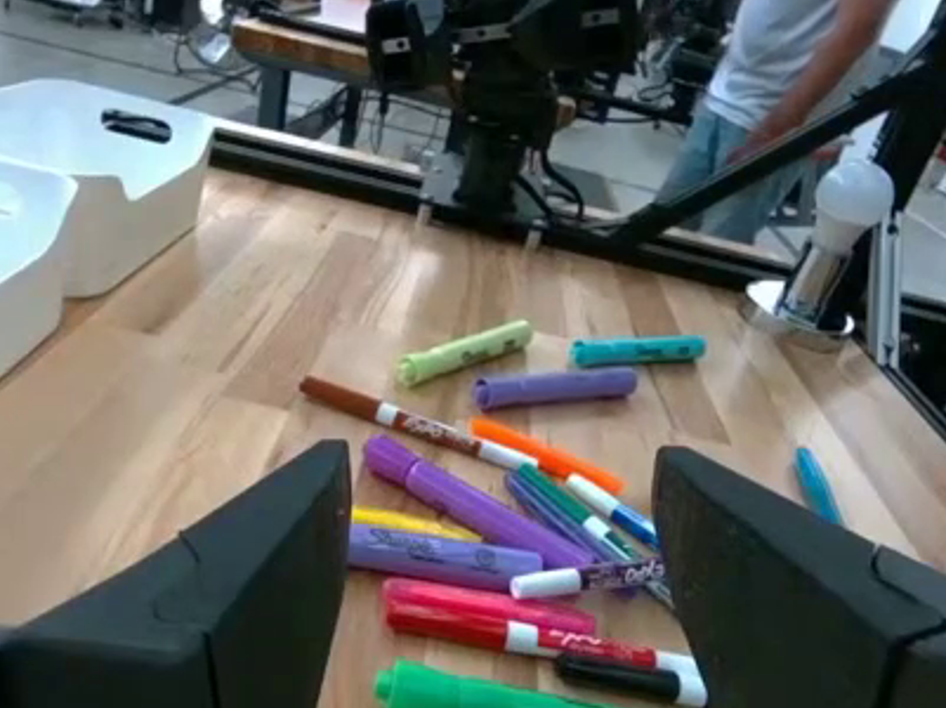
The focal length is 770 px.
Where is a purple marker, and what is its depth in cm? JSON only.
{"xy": [399, 466], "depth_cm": 36.8}
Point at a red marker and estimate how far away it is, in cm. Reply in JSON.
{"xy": [482, 631], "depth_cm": 28.9}
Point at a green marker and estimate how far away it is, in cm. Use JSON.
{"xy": [508, 336], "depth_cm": 51.8}
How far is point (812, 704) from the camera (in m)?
0.070
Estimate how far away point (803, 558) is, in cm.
7.3
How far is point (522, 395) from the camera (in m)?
0.461
